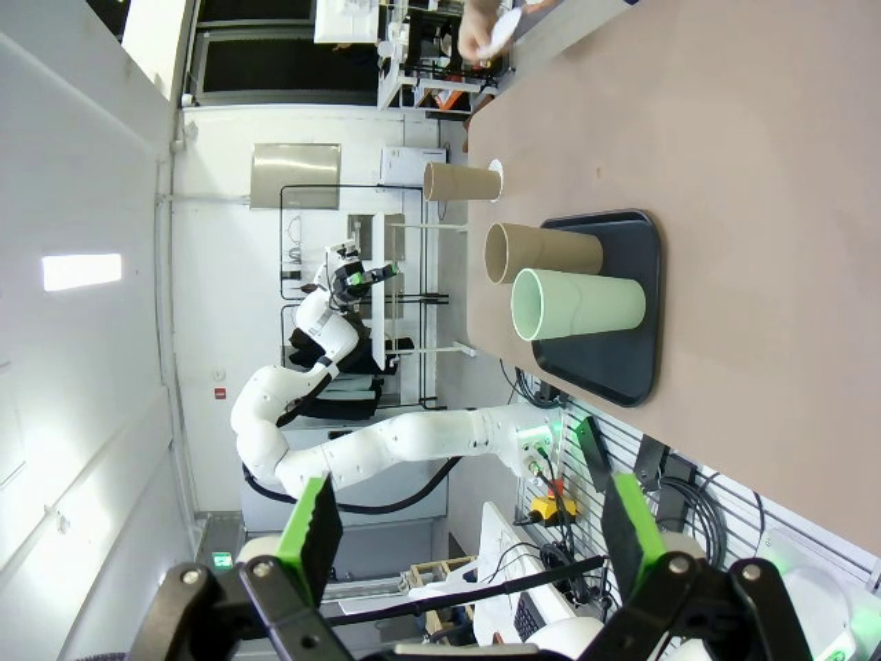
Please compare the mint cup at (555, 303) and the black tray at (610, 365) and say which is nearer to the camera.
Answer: Depth-wise, of the mint cup at (555, 303) and the black tray at (610, 365), the nearer is the mint cup.
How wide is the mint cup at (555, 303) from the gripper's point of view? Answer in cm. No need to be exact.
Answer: The mint cup at (555, 303) measures 7 cm across.
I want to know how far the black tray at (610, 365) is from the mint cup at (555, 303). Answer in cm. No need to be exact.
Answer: The straight-line distance between the black tray at (610, 365) and the mint cup at (555, 303) is 19 cm.
